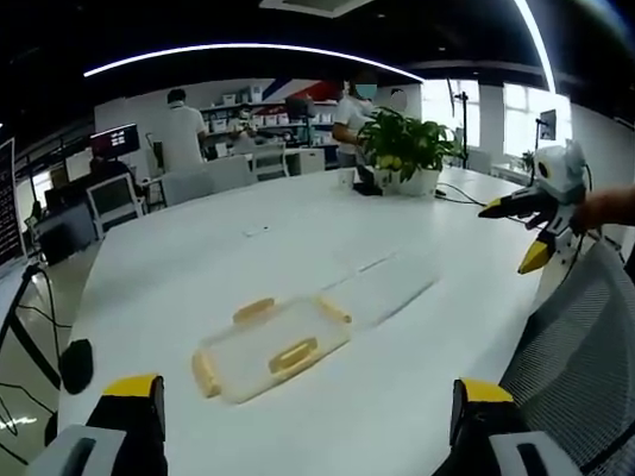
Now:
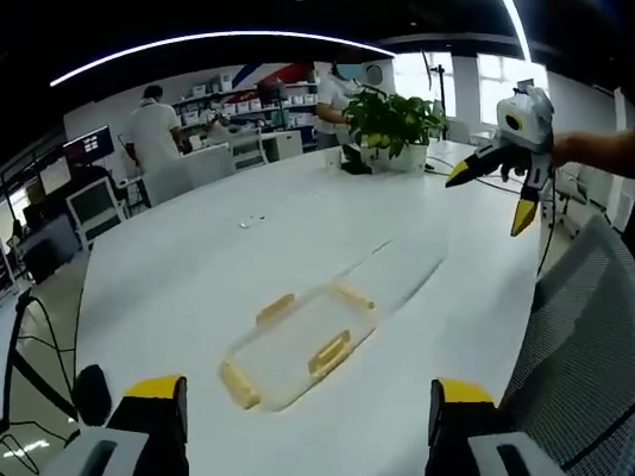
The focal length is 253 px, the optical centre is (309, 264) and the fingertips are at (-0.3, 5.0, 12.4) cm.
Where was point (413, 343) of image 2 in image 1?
[385, 359]
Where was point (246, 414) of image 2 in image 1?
[207, 403]
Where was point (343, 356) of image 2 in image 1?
[310, 362]
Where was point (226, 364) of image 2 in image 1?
[199, 356]
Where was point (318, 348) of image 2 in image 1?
[281, 350]
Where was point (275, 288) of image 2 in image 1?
[260, 293]
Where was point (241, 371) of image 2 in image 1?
[209, 363]
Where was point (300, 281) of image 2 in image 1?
[288, 289]
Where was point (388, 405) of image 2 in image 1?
[346, 415]
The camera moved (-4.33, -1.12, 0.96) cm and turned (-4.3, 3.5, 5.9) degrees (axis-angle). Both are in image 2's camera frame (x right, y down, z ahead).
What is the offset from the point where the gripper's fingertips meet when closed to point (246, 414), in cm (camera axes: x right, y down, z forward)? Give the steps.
Match in image 1: (207, 403)
Lens distortion: too large to triangulate
Depth by eye: about 21.9 cm
Right of the camera: about -6.4 cm
Down from the camera: about 15.3 cm
Offset = (right, down, depth) - fingertips = (-6.4, 15.3, 21.9) - (-0.3, 5.0, 12.4) = (-6.1, 10.3, 9.5) cm
If I closed now, would that point be between the fingertips? no
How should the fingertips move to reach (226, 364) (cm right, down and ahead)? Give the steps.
Match in image 1: (199, 356)
Lens distortion: too large to triangulate
Depth by eye: about 27.0 cm
Right of the camera: about -9.8 cm
Down from the camera: about 11.8 cm
Offset = (right, down, depth) - fingertips = (-9.8, 11.8, 27.0) - (-0.3, 5.0, 12.4) = (-9.5, 6.8, 14.6) cm
If I closed now, would that point be between the fingertips? no
